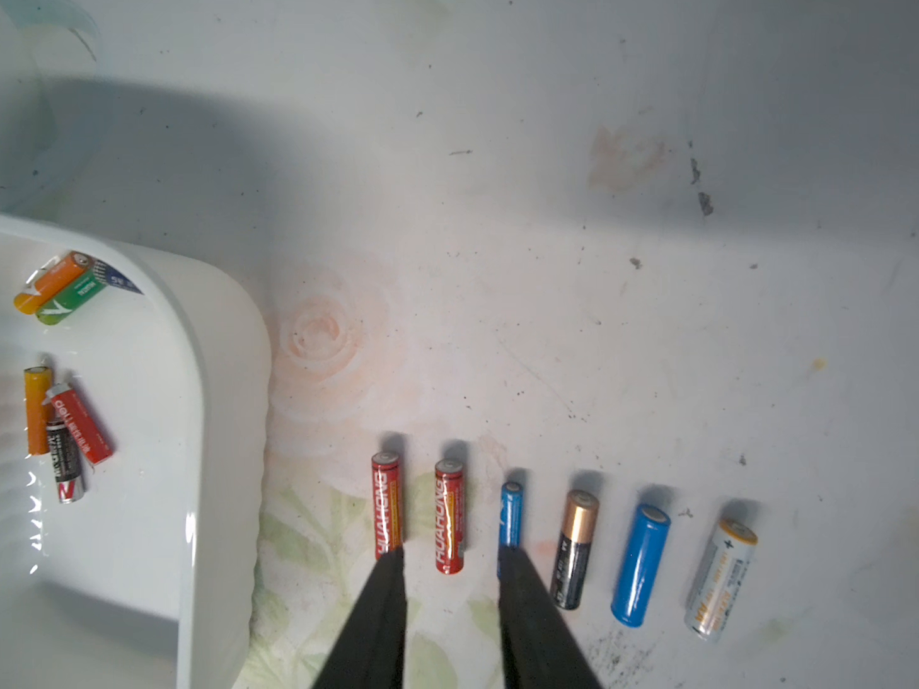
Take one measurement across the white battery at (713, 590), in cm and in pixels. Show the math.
Actual size ≈ 5.0 cm
Opposite edges: (696, 633), (741, 524)
Apparent size = sqrt((741 - 696)^2 + (633 - 524)^2) = 118 px
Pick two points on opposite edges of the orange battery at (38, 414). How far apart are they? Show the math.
Actual size ≈ 4.5 cm
Opposite edges: (38, 365), (39, 454)
Apparent size = sqrt((39 - 38)^2 + (454 - 365)^2) = 89 px
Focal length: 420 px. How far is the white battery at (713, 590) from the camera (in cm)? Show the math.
Depth = focal length * actual size / apparent size = 420 * 5.0 / 118 = 17.8 cm
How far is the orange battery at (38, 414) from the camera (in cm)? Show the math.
Depth = focal length * actual size / apparent size = 420 * 4.5 / 89 = 21.2 cm
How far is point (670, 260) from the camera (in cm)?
17.3
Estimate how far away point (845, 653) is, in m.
0.188
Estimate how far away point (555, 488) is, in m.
0.196
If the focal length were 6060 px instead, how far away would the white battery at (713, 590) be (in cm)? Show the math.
Depth = focal length * actual size / apparent size = 6060 * 5.0 / 118 = 256.8 cm
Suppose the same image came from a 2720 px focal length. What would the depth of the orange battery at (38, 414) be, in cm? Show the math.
Depth = focal length * actual size / apparent size = 2720 * 4.5 / 89 = 137.5 cm
